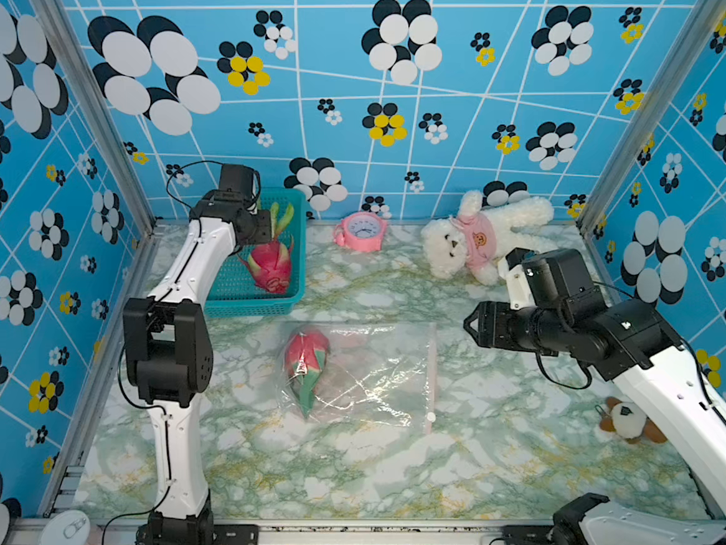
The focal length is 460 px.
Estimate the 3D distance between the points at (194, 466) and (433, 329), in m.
0.529
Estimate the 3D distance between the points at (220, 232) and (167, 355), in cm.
19.6
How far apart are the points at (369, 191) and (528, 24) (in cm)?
50.2
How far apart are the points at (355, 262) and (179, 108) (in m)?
0.538
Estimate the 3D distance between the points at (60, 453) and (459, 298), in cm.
90.2
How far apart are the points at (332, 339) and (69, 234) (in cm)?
58.2
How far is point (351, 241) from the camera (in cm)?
116.1
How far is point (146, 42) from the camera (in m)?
0.901
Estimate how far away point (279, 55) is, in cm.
93.4
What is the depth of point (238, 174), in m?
0.772
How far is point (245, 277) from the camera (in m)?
1.035
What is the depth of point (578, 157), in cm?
110.3
